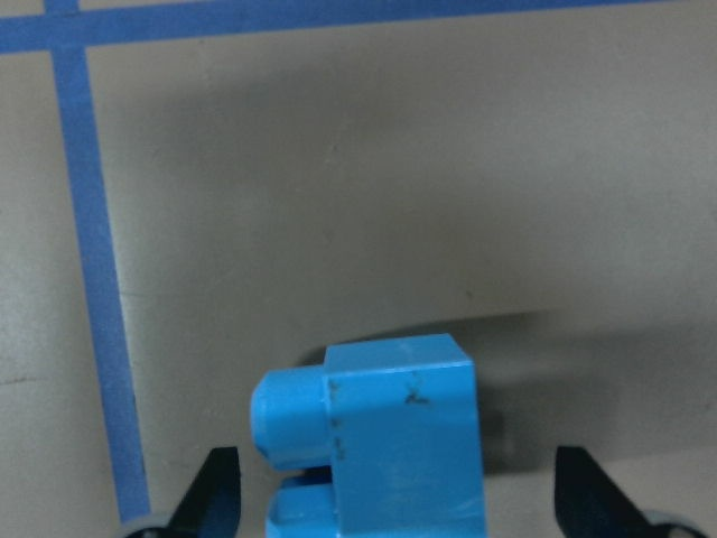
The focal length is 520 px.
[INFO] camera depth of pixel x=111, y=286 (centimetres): 16
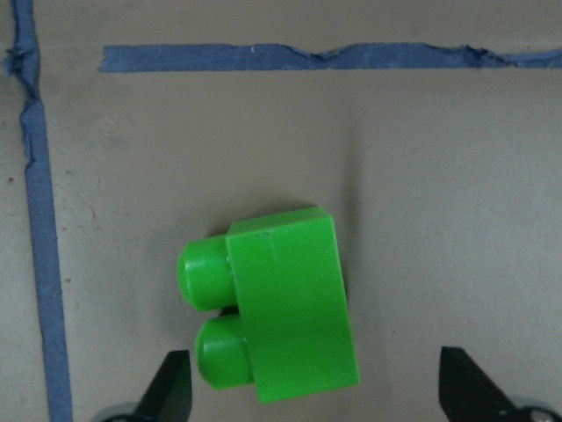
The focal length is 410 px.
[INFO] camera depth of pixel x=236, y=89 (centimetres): 16
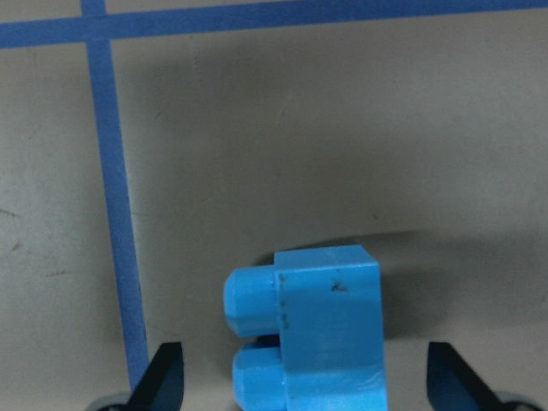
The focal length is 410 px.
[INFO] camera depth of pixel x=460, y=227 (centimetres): 18
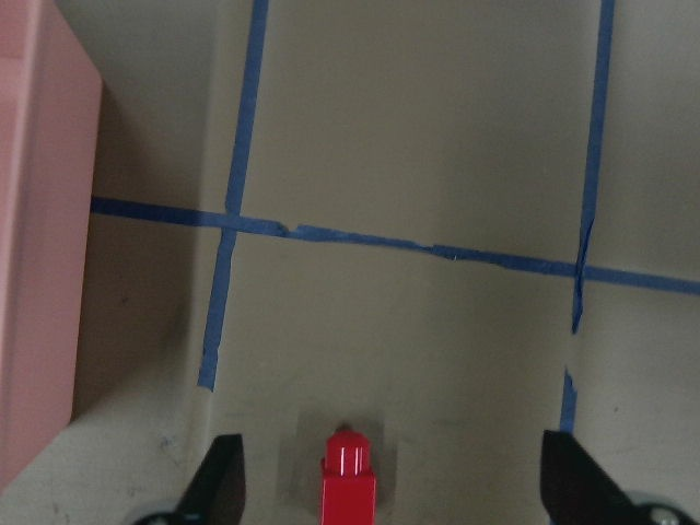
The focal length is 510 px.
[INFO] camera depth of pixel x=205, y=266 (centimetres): 31
